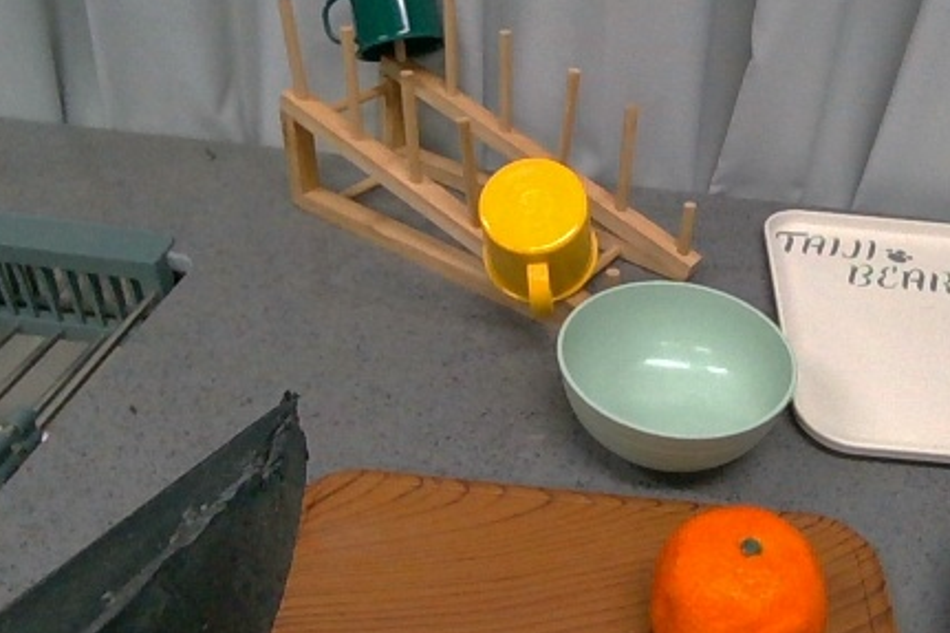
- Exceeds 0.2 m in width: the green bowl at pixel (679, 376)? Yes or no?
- no
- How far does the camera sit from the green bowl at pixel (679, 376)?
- 549 mm
